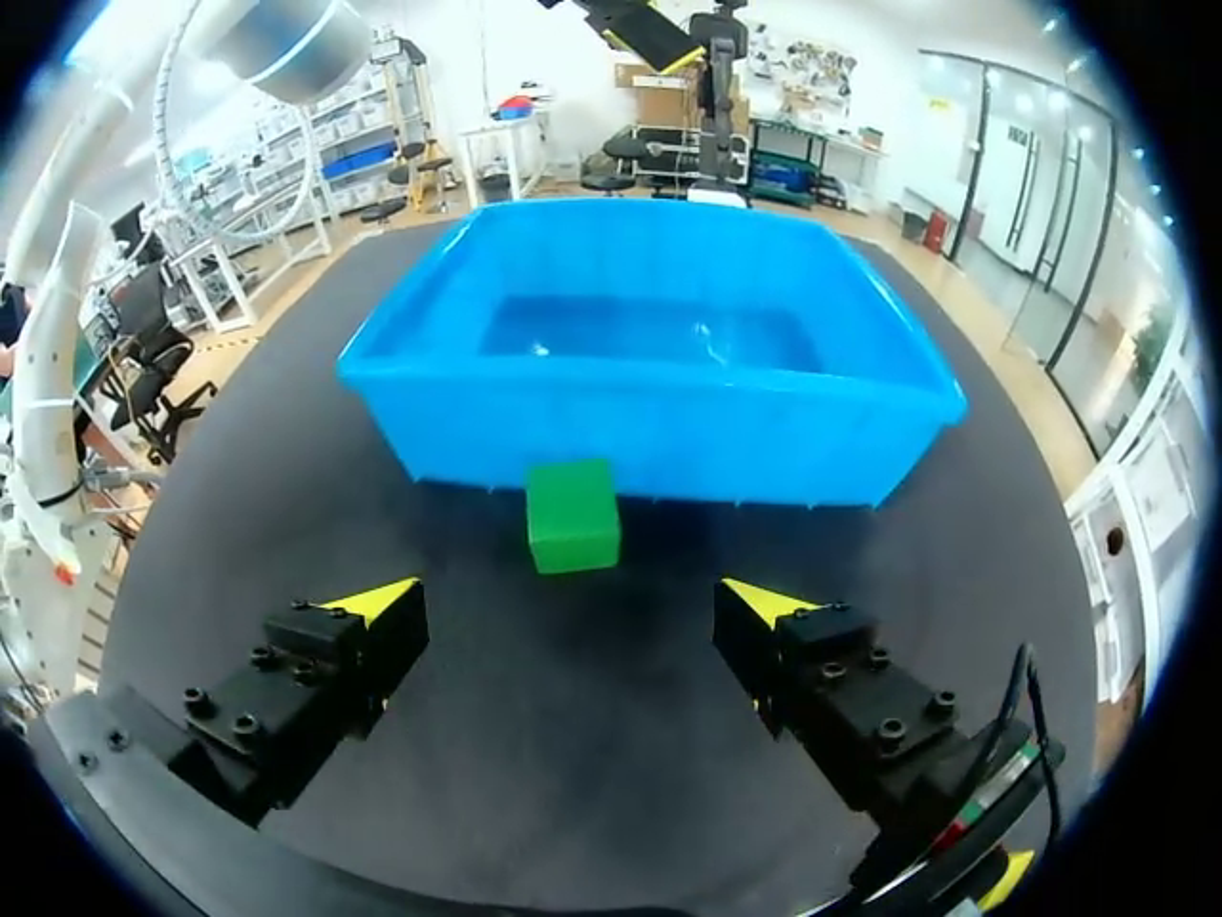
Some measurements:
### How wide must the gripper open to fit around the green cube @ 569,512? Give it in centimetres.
About 3.0 centimetres.

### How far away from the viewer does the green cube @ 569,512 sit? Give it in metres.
About 0.131 metres.

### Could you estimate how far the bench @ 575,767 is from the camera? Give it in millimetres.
About 98 millimetres.

